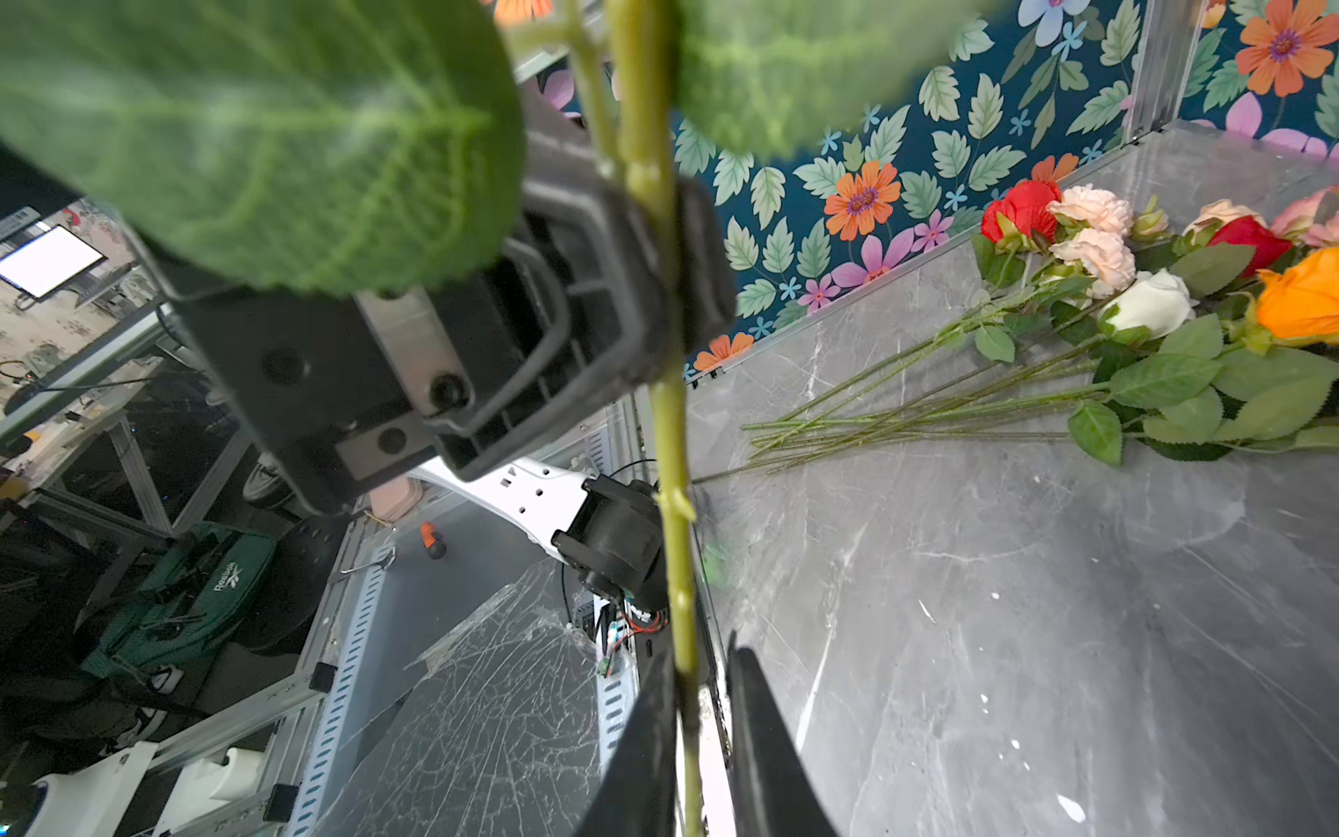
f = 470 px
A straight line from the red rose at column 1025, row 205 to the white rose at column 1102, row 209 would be 0.07 m long.
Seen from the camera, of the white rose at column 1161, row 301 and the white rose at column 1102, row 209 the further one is the white rose at column 1102, row 209.
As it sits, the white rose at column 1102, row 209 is 0.08 m tall.
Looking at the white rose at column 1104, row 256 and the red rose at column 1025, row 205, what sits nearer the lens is the white rose.
